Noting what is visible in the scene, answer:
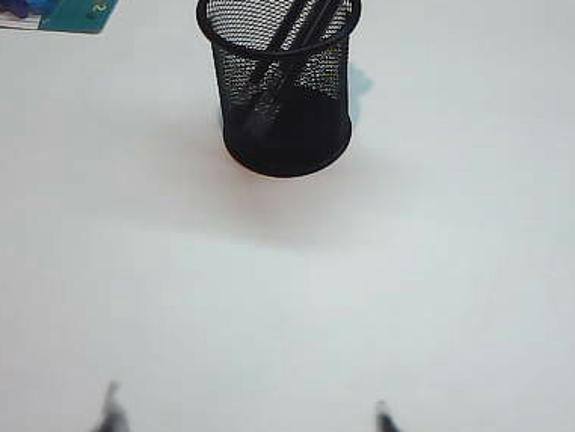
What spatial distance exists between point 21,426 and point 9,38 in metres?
0.311

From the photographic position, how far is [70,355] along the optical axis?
353mm

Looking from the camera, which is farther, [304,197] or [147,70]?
[147,70]

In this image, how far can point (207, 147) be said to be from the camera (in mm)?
440

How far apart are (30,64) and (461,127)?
12.24 inches

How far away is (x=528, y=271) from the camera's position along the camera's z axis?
371 millimetres

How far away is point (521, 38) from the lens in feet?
1.638

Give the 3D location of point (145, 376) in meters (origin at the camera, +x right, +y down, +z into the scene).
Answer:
(-0.068, 0.077, 0.344)

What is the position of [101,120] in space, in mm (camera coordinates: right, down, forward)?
(-124, -64, 461)

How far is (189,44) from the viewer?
509 mm

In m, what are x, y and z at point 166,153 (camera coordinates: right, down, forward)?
(-0.077, -0.040, 0.439)

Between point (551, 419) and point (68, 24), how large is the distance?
43.0 cm

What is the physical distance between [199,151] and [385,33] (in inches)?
6.95

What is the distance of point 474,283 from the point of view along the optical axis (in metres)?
0.368

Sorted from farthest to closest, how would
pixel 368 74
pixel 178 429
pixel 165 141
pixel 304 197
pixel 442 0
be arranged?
pixel 442 0, pixel 368 74, pixel 165 141, pixel 304 197, pixel 178 429

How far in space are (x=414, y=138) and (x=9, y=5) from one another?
33.3cm

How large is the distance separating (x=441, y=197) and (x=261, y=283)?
0.393ft

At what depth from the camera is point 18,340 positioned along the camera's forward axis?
0.359 m

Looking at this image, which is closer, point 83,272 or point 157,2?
point 83,272

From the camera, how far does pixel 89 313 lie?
368mm

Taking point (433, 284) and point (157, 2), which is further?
point (157, 2)

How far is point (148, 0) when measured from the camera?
547 mm

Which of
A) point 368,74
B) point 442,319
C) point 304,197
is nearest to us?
point 442,319
